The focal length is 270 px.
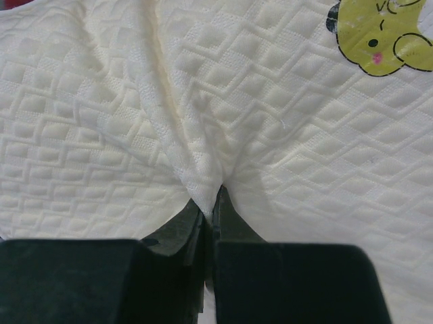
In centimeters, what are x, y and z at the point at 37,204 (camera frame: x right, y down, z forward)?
(-11.7, 2.8, 16.6)

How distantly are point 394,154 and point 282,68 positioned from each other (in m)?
0.064

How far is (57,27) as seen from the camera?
0.122m

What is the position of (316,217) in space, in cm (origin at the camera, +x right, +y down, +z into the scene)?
(4.7, 2.8, 13.2)

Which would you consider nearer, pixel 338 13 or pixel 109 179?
pixel 338 13

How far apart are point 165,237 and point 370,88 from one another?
10.3 centimetres

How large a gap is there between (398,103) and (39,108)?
0.170 meters

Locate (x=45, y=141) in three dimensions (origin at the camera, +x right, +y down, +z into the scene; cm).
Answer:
(-9.6, -1.0, 14.3)

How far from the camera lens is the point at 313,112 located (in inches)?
4.72

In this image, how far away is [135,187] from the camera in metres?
0.155

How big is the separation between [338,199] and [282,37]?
78 mm

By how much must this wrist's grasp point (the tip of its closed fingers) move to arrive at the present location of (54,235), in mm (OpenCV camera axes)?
(-104, 30, 23)

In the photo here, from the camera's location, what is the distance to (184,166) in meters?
0.122

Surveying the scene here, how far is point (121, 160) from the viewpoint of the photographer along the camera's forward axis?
14.6 cm

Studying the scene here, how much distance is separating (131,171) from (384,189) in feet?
0.426

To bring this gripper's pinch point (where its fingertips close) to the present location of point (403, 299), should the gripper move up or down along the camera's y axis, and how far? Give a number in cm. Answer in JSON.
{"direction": "down", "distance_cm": 5.8}

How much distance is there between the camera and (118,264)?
0.105 ft

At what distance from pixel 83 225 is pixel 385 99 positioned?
182 mm

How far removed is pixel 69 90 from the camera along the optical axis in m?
0.126

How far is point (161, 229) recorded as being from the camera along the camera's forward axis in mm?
88

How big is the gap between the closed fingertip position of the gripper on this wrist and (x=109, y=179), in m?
0.061

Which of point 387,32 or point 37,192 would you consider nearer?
point 387,32

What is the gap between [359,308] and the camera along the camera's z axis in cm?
2.9

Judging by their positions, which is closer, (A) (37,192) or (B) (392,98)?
(B) (392,98)

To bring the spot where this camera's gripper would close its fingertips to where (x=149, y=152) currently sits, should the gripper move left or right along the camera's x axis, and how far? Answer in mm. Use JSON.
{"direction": "left", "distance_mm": 32}
